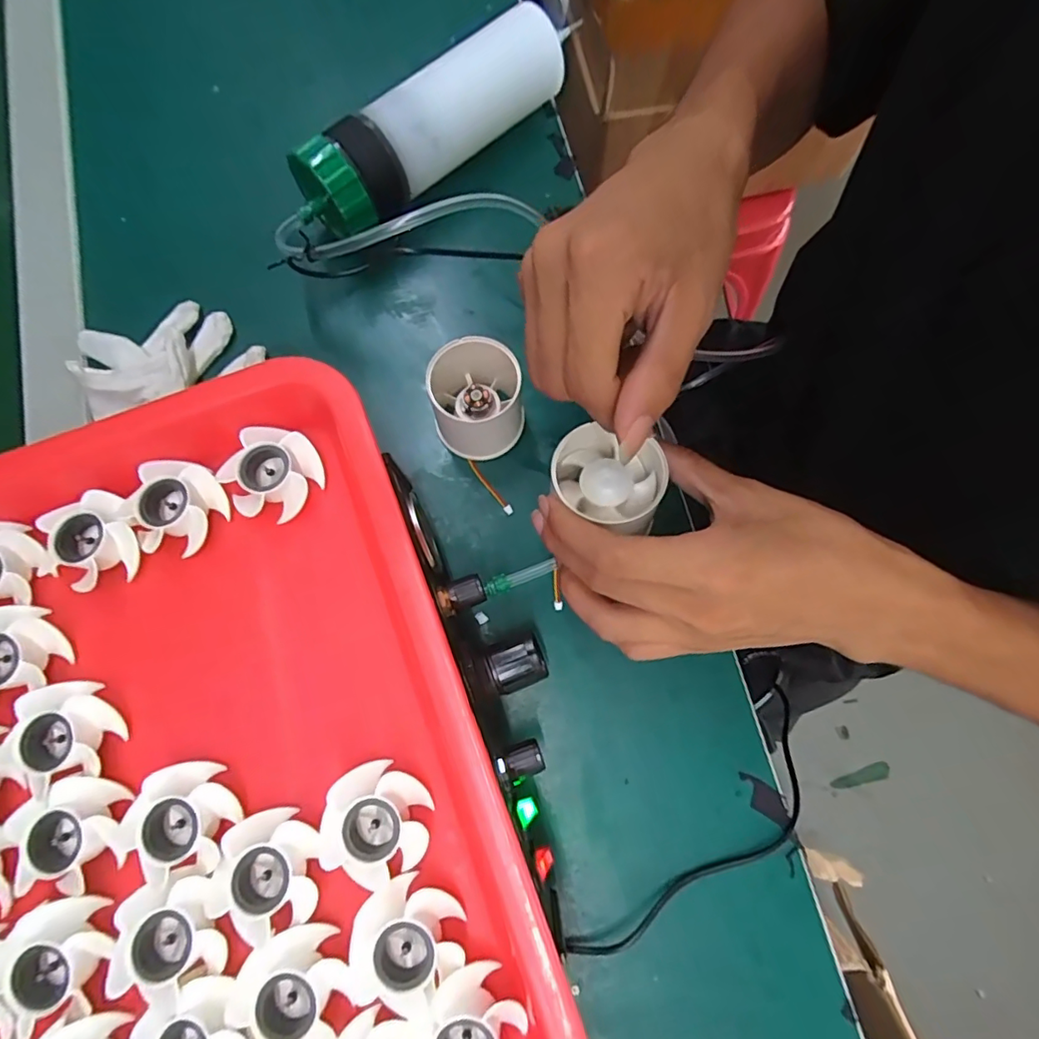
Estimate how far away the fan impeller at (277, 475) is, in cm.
24.8
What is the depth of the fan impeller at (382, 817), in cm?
21.6
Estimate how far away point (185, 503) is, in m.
0.237
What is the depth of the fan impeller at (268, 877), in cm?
21.1
